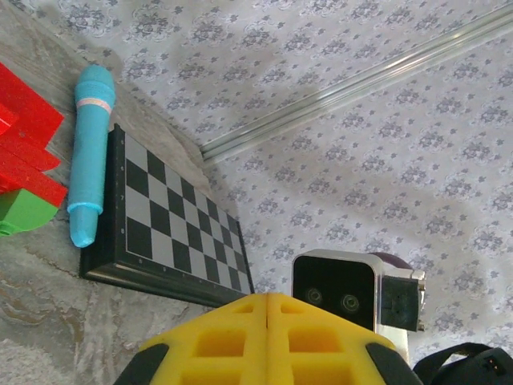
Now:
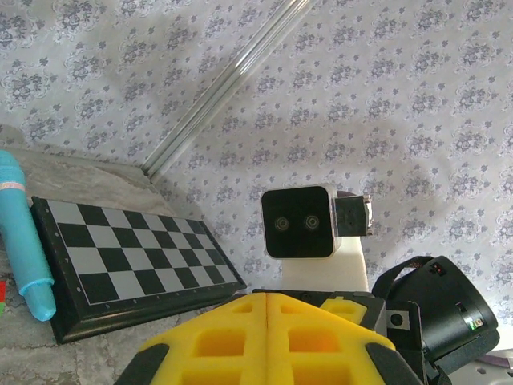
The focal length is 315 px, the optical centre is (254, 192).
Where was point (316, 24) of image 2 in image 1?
[424, 85]
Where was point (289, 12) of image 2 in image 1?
[404, 64]
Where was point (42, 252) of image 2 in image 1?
[103, 179]
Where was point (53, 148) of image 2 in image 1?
[139, 93]
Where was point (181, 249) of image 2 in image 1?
[215, 239]
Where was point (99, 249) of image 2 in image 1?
[151, 202]
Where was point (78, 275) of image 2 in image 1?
[127, 217]
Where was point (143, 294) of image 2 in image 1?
[172, 266]
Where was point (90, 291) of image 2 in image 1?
[131, 238]
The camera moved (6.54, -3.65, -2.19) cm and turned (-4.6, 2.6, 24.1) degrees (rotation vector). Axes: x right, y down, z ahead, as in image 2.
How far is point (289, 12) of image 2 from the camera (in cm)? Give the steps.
Same point in image 1: (404, 64)
Lens distortion: small
Corrected for the turn = (404, 64) rotated by (4.6, -2.6, -24.1) degrees = (322, -13)
Disparity in x = 322 − 289 = 33 px
Pixels from centre = 322 − 254 = 68 px
Depth = (focal length × move right − pixels from centre × move ahead) ÷ disparity = (315 × 6.54 − 68 × (-2.19)) ÷ 33 = (2060.1 − (-148.92)) ÷ 33 = 2209.02 ÷ 33 = 66.9 cm
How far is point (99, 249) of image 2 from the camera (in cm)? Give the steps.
Same point in image 1: (151, 202)
Lens distortion: small
Corrected for the turn = (151, 202) rotated by (4.6, -2.6, -24.1) degrees = (144, 222)
Disparity in x = 144 − 99 = 45 px
Pixels from centre = 144 − 254 = -110 px
Depth = (focal length × move right − pixels from centre × move ahead) ÷ disparity = (315 × 6.54 − (-110) × (-2.19)) ÷ 45 = (2060.1 − 240.9) ÷ 45 = 1819.2 ÷ 45 = 40.4 cm
